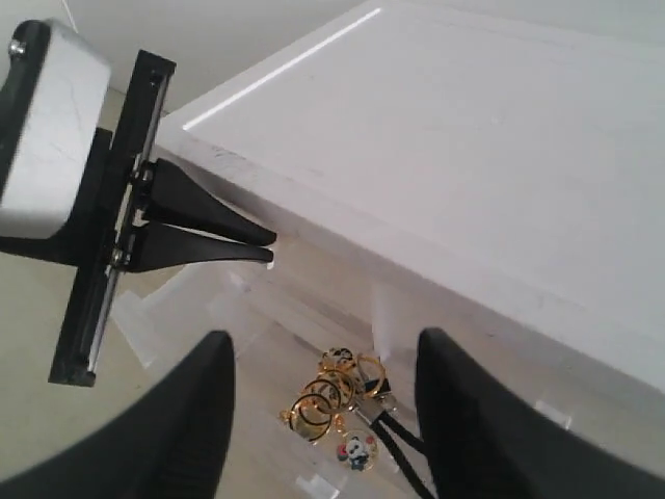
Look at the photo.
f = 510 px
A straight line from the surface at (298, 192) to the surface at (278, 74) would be 15.3 centimeters long.
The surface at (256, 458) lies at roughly 40.8 centimeters from the camera.
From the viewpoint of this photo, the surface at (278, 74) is 38.3 centimeters away.
